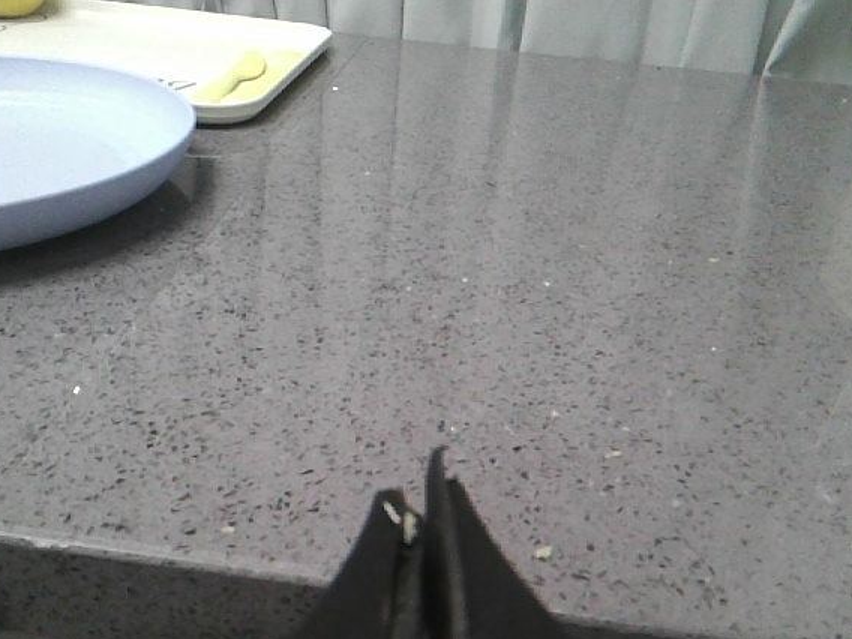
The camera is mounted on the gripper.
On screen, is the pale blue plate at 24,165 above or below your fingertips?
above

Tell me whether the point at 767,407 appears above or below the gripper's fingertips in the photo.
above

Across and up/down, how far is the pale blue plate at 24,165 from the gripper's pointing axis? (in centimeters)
left 19.1 centimeters, up 2.4 centimeters

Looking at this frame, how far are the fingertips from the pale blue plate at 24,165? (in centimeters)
33.2 centimeters

